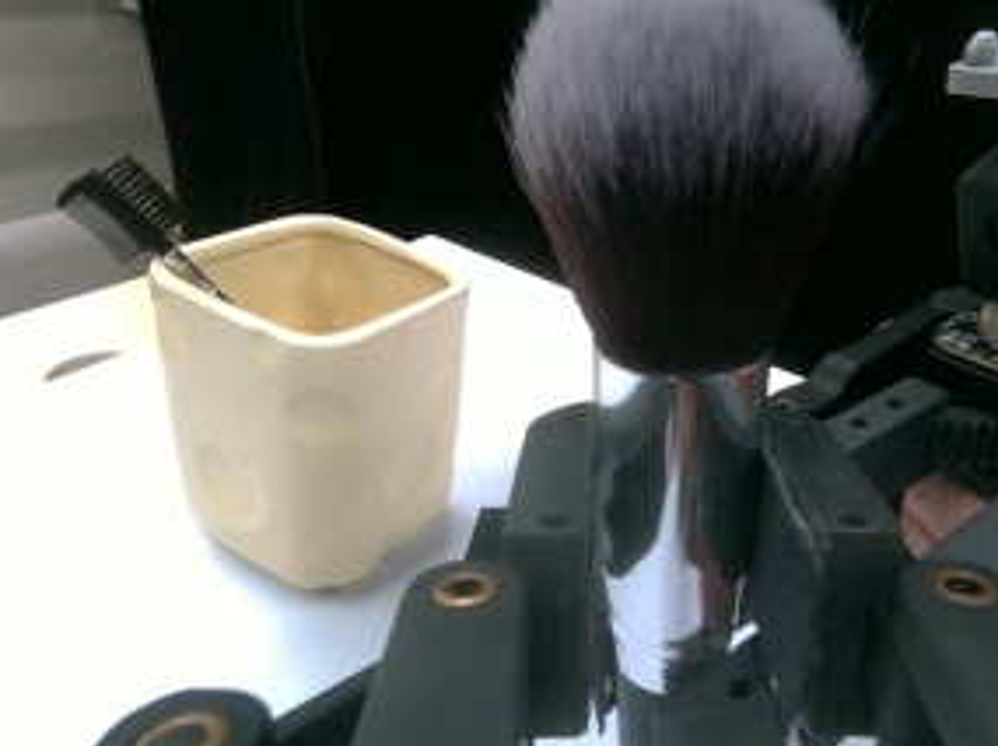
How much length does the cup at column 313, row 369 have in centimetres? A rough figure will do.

14

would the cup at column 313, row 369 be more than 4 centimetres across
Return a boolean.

True

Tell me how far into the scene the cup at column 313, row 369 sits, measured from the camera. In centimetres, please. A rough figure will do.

22

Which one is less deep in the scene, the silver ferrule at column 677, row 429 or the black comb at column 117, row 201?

silver ferrule

